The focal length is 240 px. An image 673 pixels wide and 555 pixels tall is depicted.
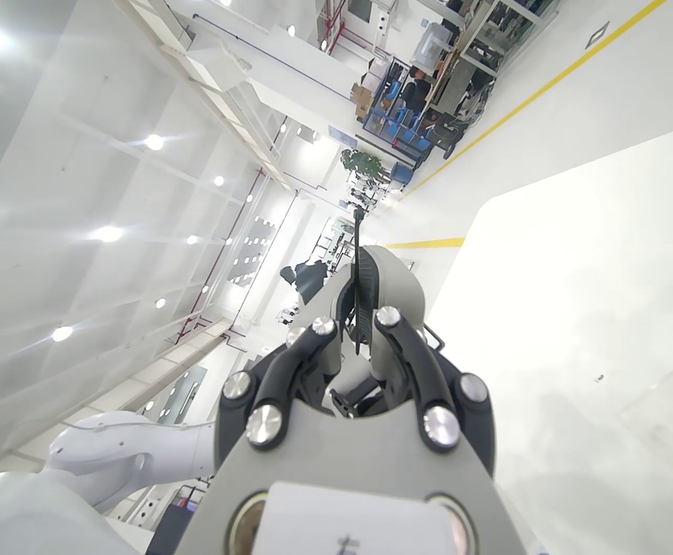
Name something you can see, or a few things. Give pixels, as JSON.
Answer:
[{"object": "thin black zip tie", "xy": [357, 286]}]

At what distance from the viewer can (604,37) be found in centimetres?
161.5

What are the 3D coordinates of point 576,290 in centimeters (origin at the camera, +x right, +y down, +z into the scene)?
(35.2, 5.0, 37.5)

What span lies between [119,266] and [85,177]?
1.69m

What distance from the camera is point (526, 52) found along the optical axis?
2738 millimetres

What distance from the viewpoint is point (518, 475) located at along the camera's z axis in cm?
33.2

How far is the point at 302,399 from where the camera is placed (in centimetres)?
7.4

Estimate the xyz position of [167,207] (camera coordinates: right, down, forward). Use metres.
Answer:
(-4.061, -1.110, 5.034)

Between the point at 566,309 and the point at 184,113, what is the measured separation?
644.6 centimetres

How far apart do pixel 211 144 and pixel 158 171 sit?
1442mm

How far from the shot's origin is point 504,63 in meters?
3.21

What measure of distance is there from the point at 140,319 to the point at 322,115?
6048 millimetres

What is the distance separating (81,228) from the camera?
12.180 feet

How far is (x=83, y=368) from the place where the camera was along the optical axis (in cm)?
448.7

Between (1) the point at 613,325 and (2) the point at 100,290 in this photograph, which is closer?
(1) the point at 613,325

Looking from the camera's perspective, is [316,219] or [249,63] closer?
[249,63]

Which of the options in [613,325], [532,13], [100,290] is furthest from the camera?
[100,290]

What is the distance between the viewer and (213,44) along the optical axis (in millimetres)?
4008
